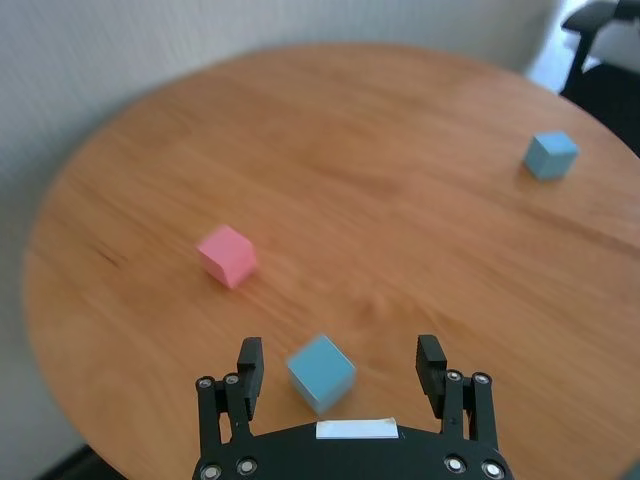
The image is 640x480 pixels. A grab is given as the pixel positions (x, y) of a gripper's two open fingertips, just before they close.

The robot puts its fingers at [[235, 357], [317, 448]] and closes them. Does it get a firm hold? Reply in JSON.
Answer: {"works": false, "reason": "slips"}

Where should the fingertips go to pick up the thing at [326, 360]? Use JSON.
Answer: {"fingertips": [[288, 409], [351, 355]]}

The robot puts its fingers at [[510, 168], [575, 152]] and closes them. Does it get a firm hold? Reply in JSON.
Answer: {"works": true}

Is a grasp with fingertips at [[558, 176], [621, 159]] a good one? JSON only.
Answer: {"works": false, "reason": "finger_hits_object"}

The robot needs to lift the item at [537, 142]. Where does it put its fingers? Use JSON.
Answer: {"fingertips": [[522, 141], [564, 188]]}

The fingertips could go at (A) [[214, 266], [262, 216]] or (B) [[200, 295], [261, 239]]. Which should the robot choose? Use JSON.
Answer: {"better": "B", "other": "finger_hits_object"}

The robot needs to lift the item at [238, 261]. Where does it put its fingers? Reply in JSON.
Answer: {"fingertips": [[200, 290], [257, 239]]}

